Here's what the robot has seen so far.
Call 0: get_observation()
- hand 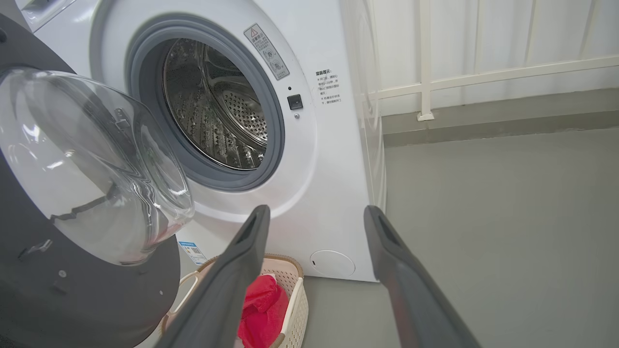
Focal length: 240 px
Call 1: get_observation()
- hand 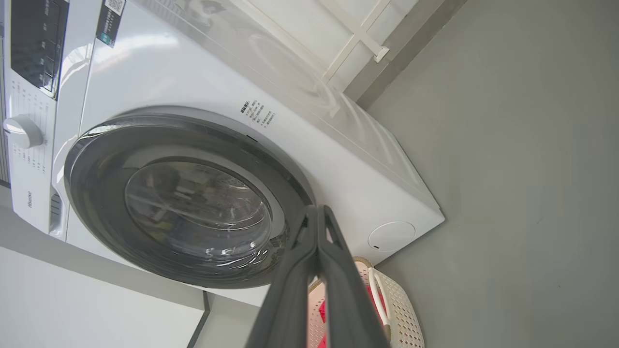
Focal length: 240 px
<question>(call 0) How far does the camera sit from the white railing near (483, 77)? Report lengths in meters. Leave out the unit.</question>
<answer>0.923</answer>
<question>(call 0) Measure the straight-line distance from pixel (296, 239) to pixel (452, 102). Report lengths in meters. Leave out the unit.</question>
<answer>0.998</answer>
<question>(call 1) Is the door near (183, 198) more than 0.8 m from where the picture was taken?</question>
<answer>nope</answer>
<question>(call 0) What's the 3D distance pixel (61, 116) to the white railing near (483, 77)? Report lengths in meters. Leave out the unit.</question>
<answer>1.219</answer>
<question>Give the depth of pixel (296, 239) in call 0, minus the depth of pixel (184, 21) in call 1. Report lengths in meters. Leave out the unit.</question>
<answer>0.186</answer>
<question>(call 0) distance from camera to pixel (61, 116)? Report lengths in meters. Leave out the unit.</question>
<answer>0.215</answer>
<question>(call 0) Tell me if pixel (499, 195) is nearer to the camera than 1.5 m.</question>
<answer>yep</answer>
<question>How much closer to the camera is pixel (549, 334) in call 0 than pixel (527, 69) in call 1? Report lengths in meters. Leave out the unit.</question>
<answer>0.141</answer>
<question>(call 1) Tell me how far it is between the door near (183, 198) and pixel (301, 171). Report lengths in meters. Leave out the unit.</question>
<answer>0.265</answer>
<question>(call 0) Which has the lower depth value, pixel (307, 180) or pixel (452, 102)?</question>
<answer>pixel (307, 180)</answer>
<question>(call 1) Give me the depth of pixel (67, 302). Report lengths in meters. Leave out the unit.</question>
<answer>1.109</answer>
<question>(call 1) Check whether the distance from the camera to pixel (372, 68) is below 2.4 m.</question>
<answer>yep</answer>
